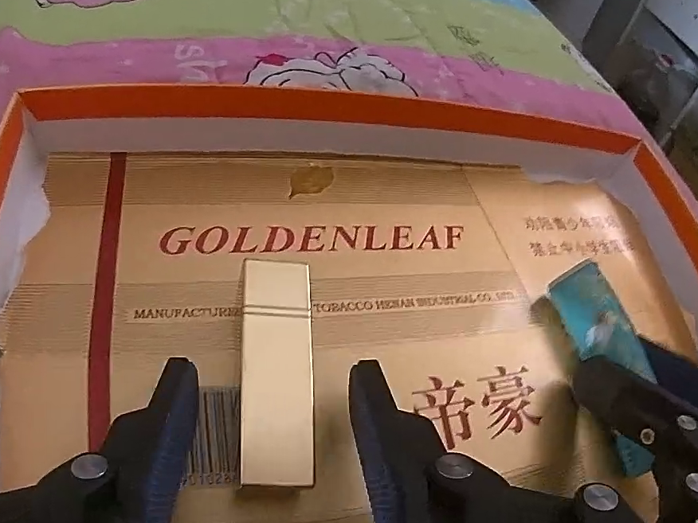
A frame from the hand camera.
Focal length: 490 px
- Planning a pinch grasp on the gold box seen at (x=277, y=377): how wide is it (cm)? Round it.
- roughly 2 cm
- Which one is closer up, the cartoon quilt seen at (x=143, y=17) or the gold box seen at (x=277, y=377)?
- The gold box.
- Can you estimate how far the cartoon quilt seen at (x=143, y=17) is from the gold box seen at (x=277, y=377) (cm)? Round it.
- That's roughly 23 cm.
